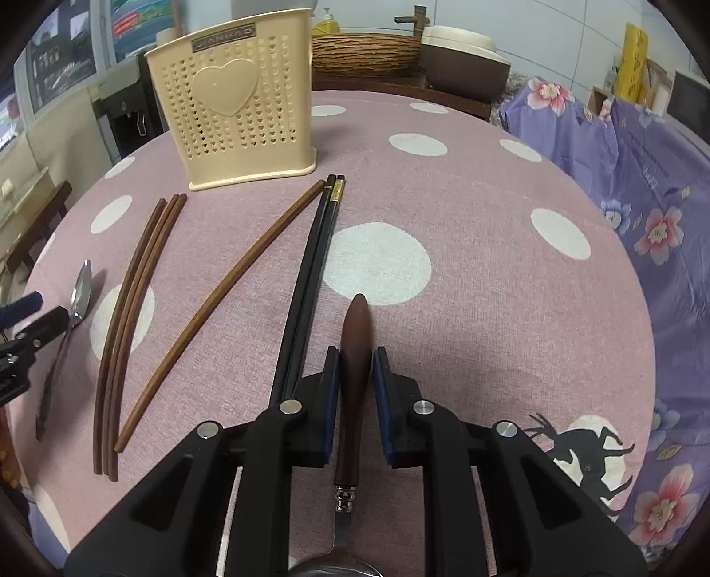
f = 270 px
<question>Estimate the camera's range to the surface at (x=493, y=387). Use inches. Digits only.</question>
<answer>4.7</answer>
<question>Please report the distance between the lens and the surface at (x=300, y=210). Use inches. Digits only.</question>
<answer>7.9</answer>
<question>How do the surface at (x=541, y=181) and the surface at (x=314, y=465) compare, which is closer to the camera?</question>
<answer>surface at (x=314, y=465)</answer>
<question>Say the depth of the surface at (x=256, y=104). Use inches. Digits only.</question>
<answer>6.9</answer>
<question>Estimate the distance that separates the surface at (x=493, y=387) and the surface at (x=300, y=210). Use inches. Digits only.</question>
<answer>6.9</answer>
<question>Depth check: which is nearer the camera, the surface at (x=378, y=347) or the surface at (x=457, y=71)?</question>
<answer>surface at (x=378, y=347)</answer>
